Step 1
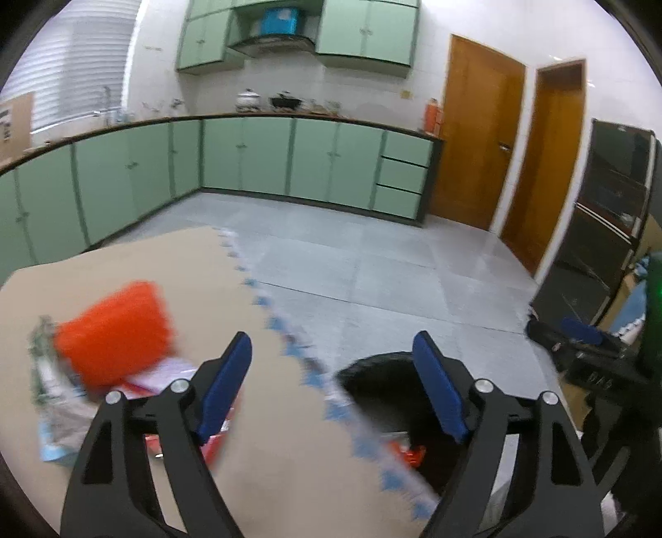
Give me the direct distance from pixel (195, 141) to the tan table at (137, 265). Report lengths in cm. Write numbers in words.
two hundred twenty-four centimetres
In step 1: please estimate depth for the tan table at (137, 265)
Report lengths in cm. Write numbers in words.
twenty-nine centimetres
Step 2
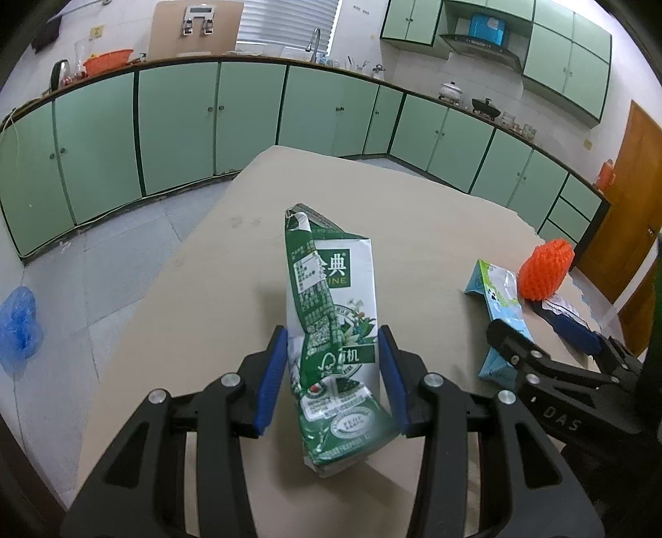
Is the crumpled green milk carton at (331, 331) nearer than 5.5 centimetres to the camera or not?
no
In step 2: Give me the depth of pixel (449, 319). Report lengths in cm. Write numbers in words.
nineteen centimetres
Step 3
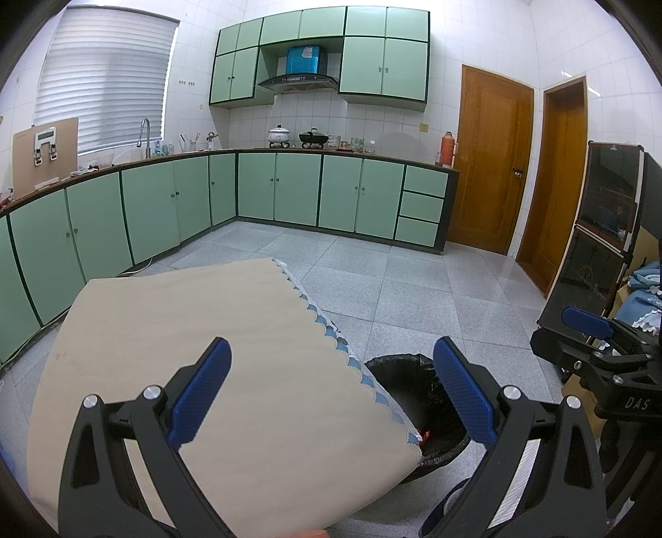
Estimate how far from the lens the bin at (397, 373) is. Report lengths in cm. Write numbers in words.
sixty-four centimetres
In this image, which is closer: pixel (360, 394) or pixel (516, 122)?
pixel (360, 394)
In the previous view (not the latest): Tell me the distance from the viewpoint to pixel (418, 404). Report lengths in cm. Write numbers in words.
seven centimetres
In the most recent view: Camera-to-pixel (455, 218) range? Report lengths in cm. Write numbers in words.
two hundred fifty-four centimetres
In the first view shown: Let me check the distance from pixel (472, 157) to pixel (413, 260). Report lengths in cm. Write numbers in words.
one hundred fifty-six centimetres
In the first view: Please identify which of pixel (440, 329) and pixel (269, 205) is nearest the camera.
pixel (440, 329)
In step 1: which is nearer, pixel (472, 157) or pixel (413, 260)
pixel (413, 260)
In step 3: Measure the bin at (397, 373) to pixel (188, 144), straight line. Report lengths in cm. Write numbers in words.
two hundred eighty-three centimetres
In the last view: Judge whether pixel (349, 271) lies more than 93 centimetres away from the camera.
yes
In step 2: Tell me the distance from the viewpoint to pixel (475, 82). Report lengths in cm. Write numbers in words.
one hundred eighty-one centimetres
